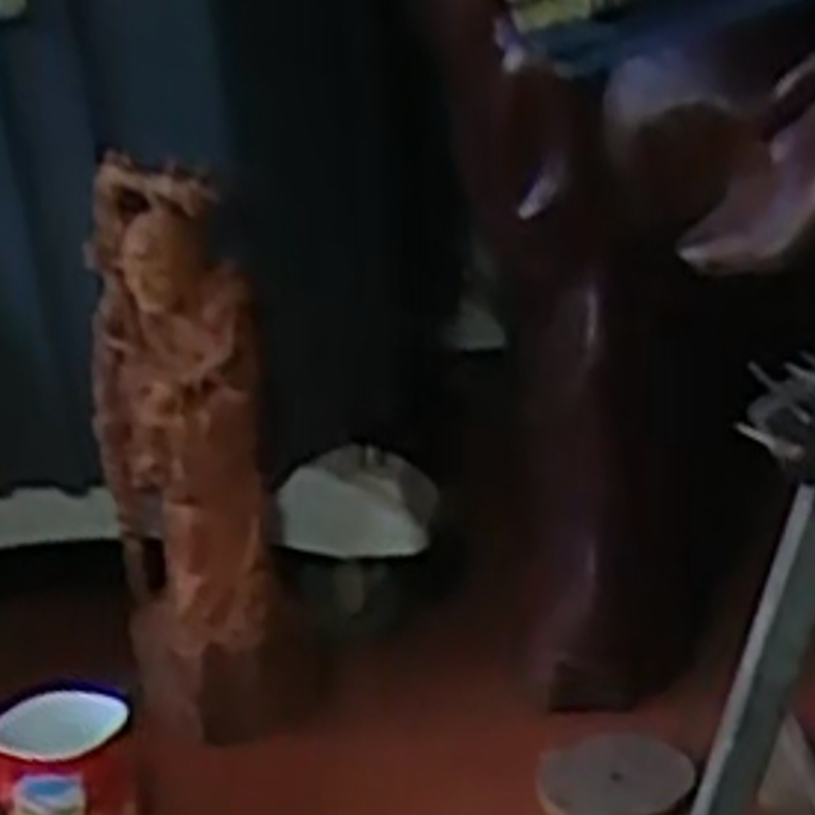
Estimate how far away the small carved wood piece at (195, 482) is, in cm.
114.1
